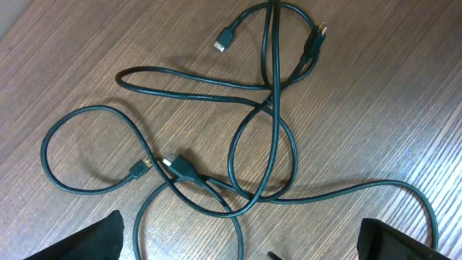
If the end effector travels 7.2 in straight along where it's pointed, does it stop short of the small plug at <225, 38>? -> Yes.
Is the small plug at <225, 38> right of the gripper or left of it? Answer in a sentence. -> In this image, the small plug at <225, 38> sits on the gripper's left.
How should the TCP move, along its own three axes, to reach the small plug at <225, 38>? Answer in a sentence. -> In the end effector's frame, the offset from the fingertips to the small plug at <225, 38> is 1.0 in to the left, 2.2 in up and 9.8 in forward.
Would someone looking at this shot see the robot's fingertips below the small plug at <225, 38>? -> Yes.
